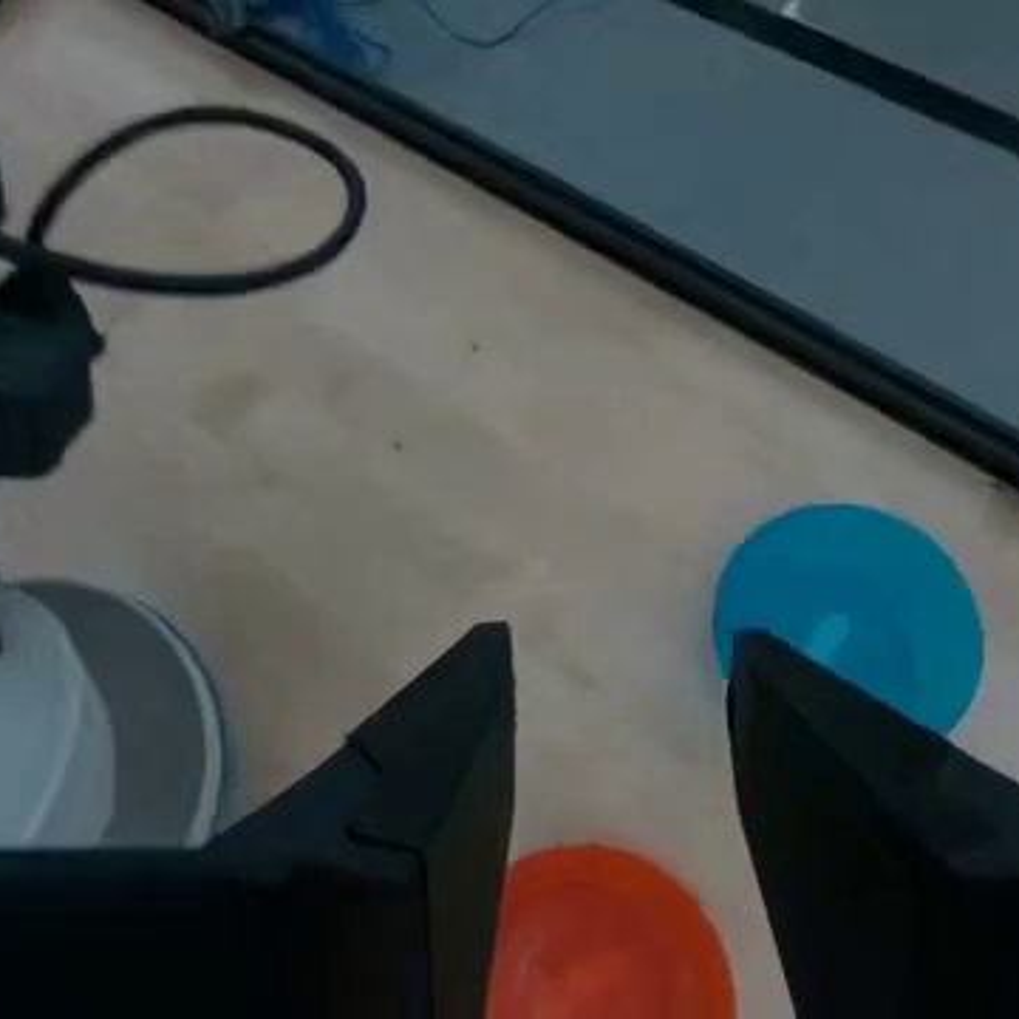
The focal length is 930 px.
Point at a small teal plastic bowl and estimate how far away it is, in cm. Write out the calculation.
Position in the image: (842, 578)
Opposite edges: (725, 572), (982, 640)
Span in pixels = √((982 - 725)² + (640 - 572)²) = 266 px
True span ≈ 11.7 cm
Depth = focal length · true span / span in pixels = 930 · 11.7 / 266 = 40.9 cm
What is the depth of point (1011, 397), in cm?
129.4
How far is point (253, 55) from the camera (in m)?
0.58
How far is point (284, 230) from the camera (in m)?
0.55
